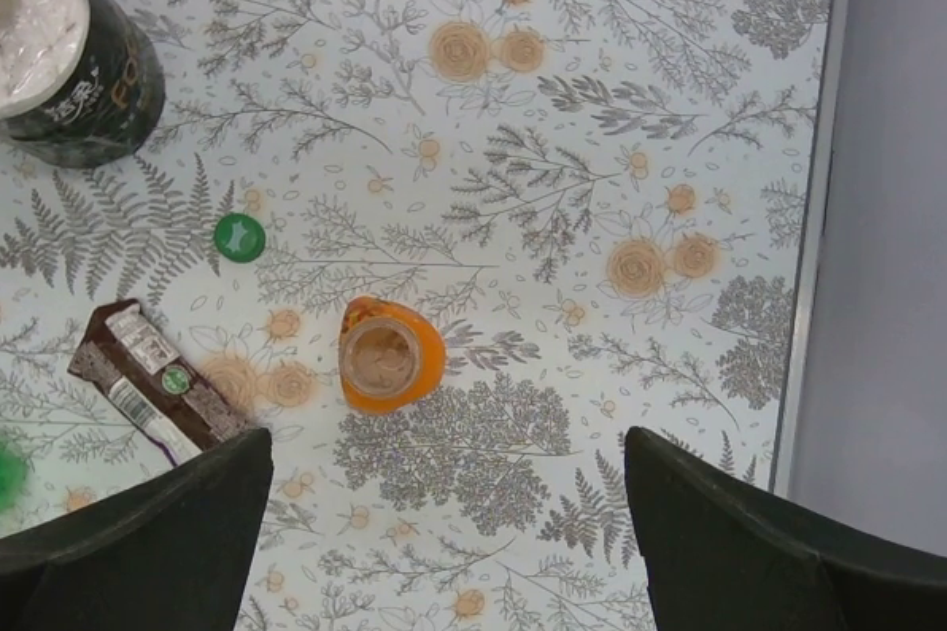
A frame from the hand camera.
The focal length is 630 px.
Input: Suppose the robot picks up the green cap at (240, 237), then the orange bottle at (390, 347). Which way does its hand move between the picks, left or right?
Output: right
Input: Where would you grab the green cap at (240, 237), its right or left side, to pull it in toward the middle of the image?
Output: right
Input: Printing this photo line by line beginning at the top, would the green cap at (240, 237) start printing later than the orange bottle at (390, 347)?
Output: no
